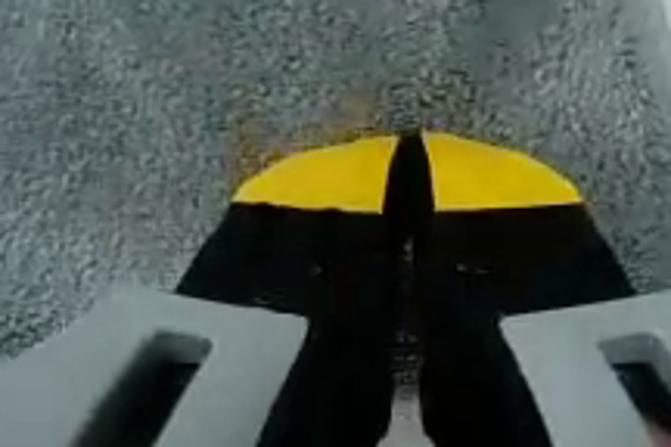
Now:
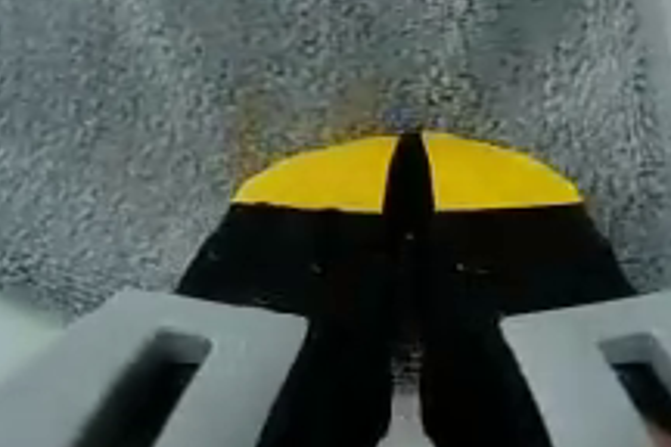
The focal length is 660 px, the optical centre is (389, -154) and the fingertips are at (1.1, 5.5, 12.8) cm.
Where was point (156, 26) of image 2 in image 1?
[132, 60]
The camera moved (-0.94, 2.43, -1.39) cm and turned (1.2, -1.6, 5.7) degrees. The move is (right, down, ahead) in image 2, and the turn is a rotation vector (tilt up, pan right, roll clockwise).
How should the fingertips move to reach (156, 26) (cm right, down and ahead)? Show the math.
Match in image 1: (132, 60)
Lens distortion: too large to triangulate
Depth ≈ 14.2 cm
Right of the camera ≈ -5.4 cm
Down from the camera ≈ 4.2 cm
From the fingertips = (right, down, depth) - fingertips = (-5.4, 4.2, 14.2) - (1.1, 5.5, 12.8) = (-6.5, -1.3, 1.4) cm
Between the fingers? no
